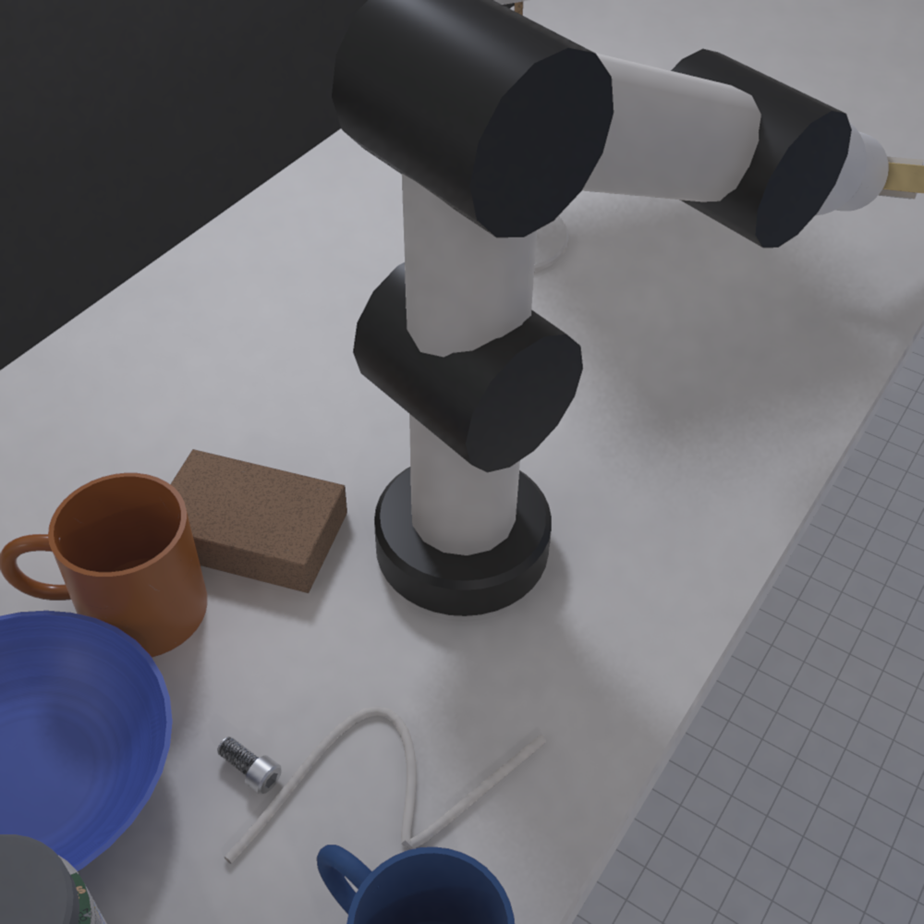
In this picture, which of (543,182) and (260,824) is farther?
(260,824)

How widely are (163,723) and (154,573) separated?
83 millimetres

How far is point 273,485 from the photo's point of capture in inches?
29.08

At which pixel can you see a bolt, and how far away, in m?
(250, 765), 0.621 m

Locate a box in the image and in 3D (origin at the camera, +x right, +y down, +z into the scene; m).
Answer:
(260,518), at (-0.128, 0.036, 0.719)

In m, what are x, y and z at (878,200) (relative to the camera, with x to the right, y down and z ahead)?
(0.375, -0.236, 1.023)

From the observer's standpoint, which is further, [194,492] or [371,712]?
[194,492]

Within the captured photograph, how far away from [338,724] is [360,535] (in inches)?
5.63

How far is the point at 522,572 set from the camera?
2.269 feet

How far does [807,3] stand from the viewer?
1285 millimetres

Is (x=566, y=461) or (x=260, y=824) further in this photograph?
(x=566, y=461)

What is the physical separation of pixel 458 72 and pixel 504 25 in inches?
1.23

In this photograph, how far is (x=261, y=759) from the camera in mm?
618

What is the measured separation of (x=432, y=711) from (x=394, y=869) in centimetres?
15.0

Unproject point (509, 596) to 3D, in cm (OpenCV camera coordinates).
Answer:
(2.9, 8.3, 70.0)

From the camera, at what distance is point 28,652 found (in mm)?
658

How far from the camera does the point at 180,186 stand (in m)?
1.19

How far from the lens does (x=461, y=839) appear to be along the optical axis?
60.8cm

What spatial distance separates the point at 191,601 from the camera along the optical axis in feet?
2.23
